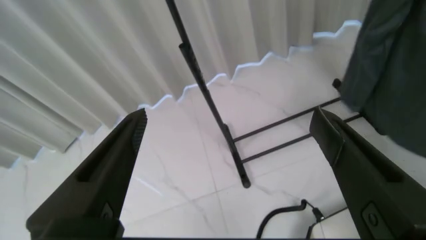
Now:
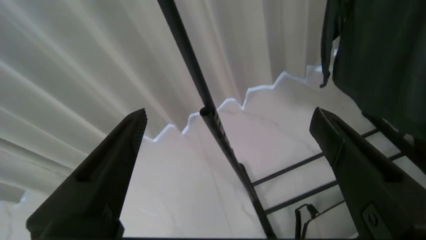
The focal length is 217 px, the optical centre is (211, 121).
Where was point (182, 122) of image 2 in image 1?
[178, 93]
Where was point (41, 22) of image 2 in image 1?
out of view
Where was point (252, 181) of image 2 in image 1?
[234, 137]
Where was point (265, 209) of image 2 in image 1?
[242, 159]
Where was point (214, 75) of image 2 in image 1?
[206, 49]
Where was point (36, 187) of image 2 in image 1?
[50, 144]
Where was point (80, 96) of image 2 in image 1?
[92, 59]
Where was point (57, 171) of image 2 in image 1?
[68, 131]
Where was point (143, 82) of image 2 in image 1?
[145, 51]
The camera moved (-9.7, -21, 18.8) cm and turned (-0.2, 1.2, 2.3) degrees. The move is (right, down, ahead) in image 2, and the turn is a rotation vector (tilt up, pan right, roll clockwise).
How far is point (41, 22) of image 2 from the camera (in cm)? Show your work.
In image 1: out of view, so can't triangulate
Estimated depth ≈ 74.1 cm
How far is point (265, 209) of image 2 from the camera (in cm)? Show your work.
In image 1: (242, 159)
Lens distortion: small
Without the rotation = (242, 159) rotated by (0.2, -1.2, -2.3) degrees = (239, 157)
Shift in y = 157 - 209 = -52 px
Pixels from centre = 157 - 121 = 36 px
Depth = (focal length * move down - pixels from centre * move ahead) / shift = (217 * (-21) - 36 * 18.8) / (-52) = (-4557 - 676.8) / (-52) = -5233.8 / (-52) = 100.7 cm
